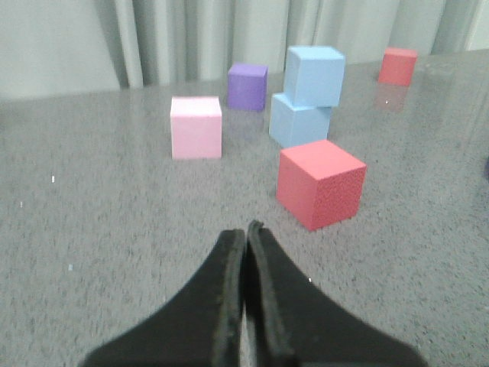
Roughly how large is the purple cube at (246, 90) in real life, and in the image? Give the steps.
True size ≈ 7.8 cm
Edges: (246, 110), (248, 64)
Apparent size = √((248 − 246)² + (110 − 64)²) = 46 px
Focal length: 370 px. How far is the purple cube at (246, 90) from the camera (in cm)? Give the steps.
Depth = focal length × true size / apparent size = 370 × 7.8 / 46 = 62.7 cm
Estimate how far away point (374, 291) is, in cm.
30.4
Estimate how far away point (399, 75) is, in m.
0.770
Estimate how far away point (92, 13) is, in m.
0.618
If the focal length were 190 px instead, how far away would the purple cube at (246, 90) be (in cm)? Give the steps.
Depth = focal length × true size / apparent size = 190 × 7.8 / 46 = 32.2 cm
